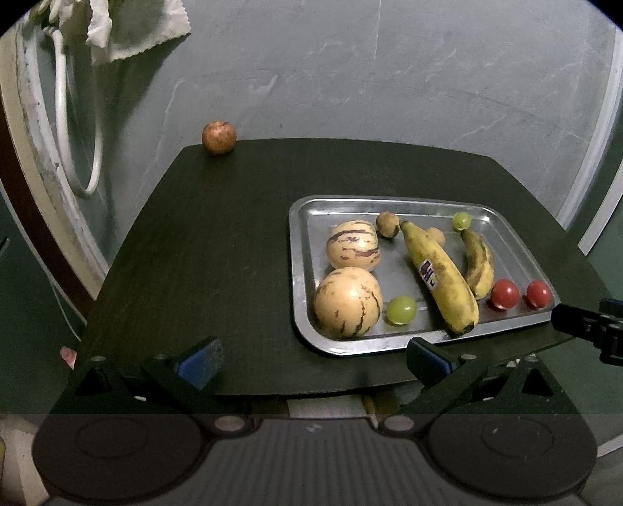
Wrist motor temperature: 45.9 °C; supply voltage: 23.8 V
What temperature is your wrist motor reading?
45.9 °C

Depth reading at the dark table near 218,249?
It's roughly 11.7 inches from the lens.

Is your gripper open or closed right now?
My gripper is open.

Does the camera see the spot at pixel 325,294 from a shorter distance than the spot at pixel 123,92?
yes

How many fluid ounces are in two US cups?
16 fluid ounces

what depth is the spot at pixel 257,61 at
I'd estimate 16.2 inches.

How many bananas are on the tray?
Two bananas

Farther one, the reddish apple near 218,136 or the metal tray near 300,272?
My answer is the reddish apple.

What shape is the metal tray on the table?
Rectangular with rounded corners

